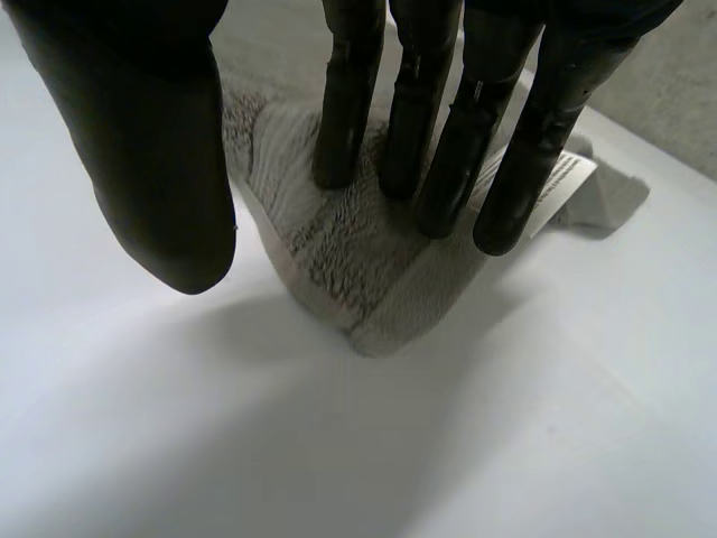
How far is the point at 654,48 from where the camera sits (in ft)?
1.923

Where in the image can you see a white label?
(567, 178)

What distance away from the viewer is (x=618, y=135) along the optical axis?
0.599m

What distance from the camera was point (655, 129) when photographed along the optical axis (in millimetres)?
604

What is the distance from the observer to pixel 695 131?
1.884 feet

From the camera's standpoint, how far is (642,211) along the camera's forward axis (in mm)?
444

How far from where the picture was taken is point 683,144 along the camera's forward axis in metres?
0.586

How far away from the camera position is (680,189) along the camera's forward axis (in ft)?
1.672
